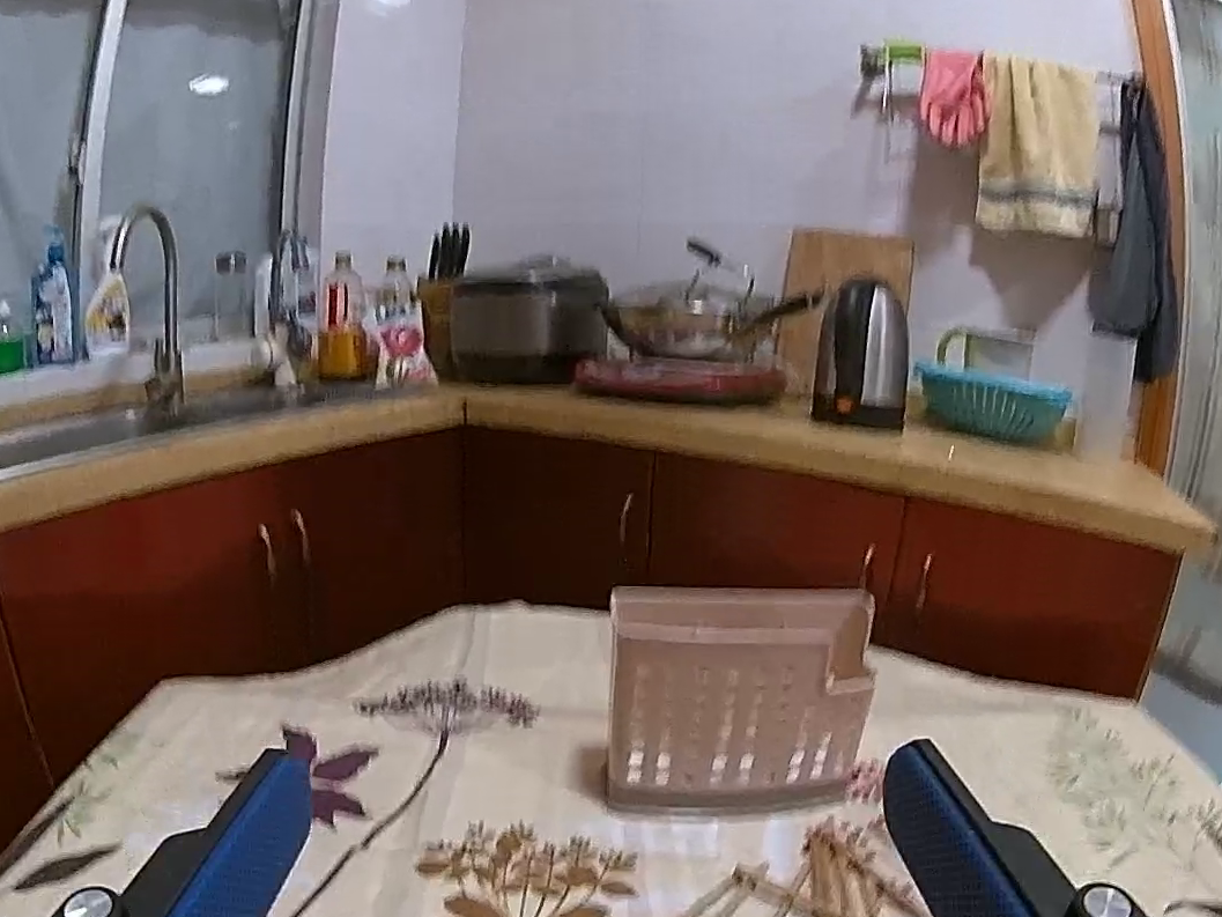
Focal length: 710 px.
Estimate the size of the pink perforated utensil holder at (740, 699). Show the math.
True span ≈ 15.6 cm
Edges: (739, 808), (742, 590)
Span in pixels = sqrt((742 - 739)^2 + (808 - 590)^2) = 218 px
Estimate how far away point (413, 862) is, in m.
0.420
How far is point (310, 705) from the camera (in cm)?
58.7
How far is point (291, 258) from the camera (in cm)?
129.9
